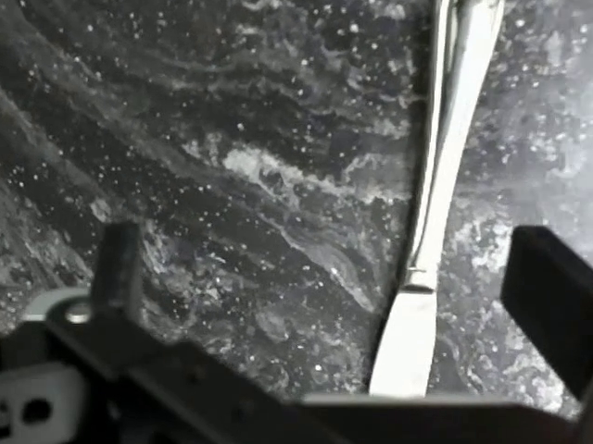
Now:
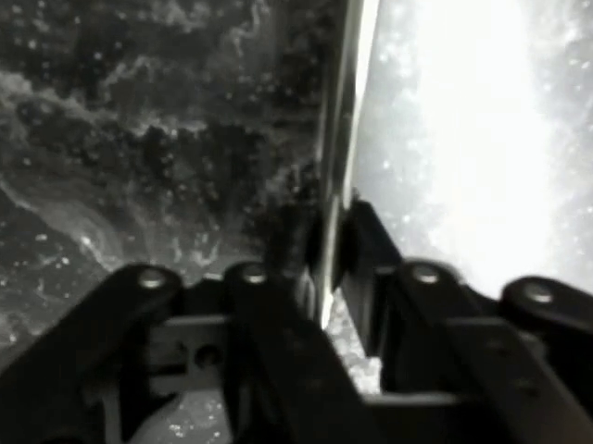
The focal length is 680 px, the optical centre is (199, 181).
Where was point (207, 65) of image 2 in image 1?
[411, 157]
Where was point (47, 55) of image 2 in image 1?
[312, 155]
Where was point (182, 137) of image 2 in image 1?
[396, 203]
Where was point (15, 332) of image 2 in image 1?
[287, 331]
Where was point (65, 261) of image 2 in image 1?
[320, 284]
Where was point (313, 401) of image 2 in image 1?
on the gripper
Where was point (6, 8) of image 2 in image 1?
[289, 130]
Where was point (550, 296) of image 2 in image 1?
on the gripper
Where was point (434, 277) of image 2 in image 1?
on the gripper
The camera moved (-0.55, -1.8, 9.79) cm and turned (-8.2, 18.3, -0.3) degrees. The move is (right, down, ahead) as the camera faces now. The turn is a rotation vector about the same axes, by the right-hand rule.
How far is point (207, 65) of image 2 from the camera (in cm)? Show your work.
Same point in image 1: (411, 157)
Lens distortion: small
Without the rotation = (411, 157) rotated by (8.2, -18.3, 0.3) degrees = (189, 61)
Disparity in x = 189 - 207 = -18 px
Pixels from centre = 189 - 199 = -10 px
Depth = (focal length × move right - pixels from centre × move ahead) / disparity = (680 × (-0.55) - (-10) × 9.79) / (-18) = (-374 - (-97.9)) / (-18) = -276.1 / (-18) = 15.3 cm
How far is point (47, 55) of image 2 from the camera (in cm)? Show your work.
Same point in image 1: (312, 155)
Lens distortion: small
Without the rotation = (312, 155) rotated by (8.2, -18.3, 0.3) degrees = (93, 56)
Disparity in x = 93 - 47 = 46 px
Pixels from centre = 93 - 199 = -106 px
Depth = (focal length × move right - pixels from centre × move ahead) / disparity = (680 × (-0.55) - (-106) × 9.79) / 46 = (-374 - (-1037.74)) / 46 = 663.74 / 46 = 14.4 cm
